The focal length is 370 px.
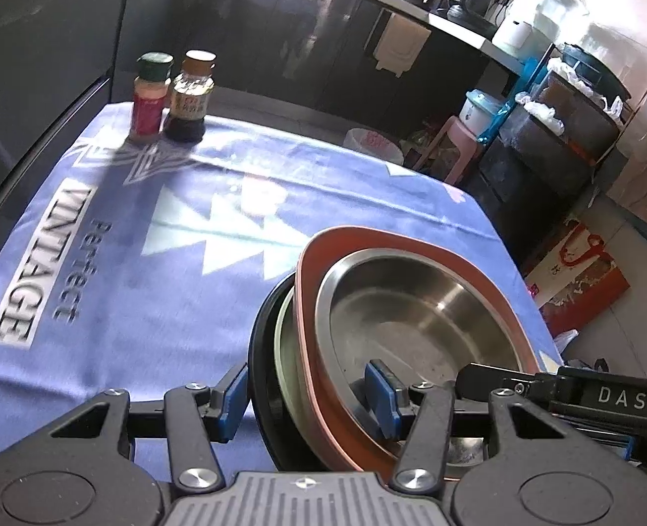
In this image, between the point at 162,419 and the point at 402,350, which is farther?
the point at 402,350

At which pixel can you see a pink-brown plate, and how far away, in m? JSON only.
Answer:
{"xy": [306, 269], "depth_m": 0.147}

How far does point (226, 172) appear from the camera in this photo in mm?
353

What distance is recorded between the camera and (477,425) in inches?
3.57

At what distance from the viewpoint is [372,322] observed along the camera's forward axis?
0.172 m

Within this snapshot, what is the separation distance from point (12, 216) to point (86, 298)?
0.338 m

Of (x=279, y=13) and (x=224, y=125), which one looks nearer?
(x=224, y=125)

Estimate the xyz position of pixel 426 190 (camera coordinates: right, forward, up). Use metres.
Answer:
(0.144, 0.499, 0.102)

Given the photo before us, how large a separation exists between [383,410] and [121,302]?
185 mm

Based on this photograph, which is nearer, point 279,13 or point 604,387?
point 604,387

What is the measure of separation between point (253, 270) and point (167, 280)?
68mm

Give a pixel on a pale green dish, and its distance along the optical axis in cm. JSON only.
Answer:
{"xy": [282, 348], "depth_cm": 13.1}

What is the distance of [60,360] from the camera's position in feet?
0.564

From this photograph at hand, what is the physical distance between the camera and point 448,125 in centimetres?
126.8

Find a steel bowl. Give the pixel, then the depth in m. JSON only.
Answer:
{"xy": [420, 319], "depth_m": 0.183}

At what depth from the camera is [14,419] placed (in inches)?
5.32

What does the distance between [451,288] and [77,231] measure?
261 mm

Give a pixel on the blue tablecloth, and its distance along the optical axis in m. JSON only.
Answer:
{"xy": [118, 269], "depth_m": 0.232}

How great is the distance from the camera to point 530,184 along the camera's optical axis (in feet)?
3.095

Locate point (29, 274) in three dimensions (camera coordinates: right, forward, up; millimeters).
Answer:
(-199, 195, -5)

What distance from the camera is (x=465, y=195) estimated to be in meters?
0.552
